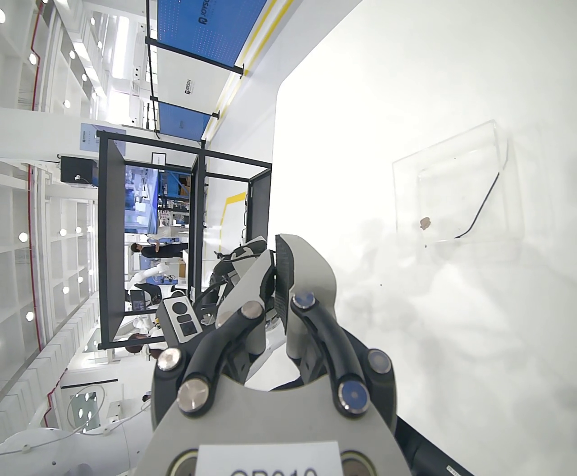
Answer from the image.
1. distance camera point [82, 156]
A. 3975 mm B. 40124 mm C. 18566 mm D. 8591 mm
A. 3975 mm
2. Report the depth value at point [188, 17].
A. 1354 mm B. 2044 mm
B. 2044 mm
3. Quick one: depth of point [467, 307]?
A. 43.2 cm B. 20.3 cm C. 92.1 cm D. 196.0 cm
B. 20.3 cm
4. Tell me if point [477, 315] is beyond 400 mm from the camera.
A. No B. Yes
A. No
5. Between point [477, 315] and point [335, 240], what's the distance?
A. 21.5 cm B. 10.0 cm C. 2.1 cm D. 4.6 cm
A. 21.5 cm
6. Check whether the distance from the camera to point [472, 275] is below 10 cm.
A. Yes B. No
B. No
